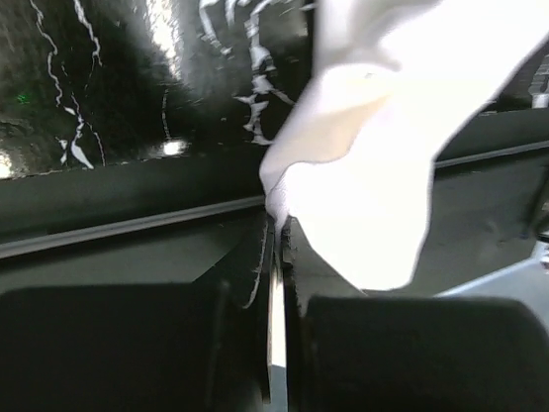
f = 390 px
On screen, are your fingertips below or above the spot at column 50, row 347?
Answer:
above
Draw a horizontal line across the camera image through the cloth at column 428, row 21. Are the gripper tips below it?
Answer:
yes
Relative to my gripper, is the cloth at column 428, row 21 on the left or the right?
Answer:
right
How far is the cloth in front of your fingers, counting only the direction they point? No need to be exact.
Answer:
roughly 0.07 meters
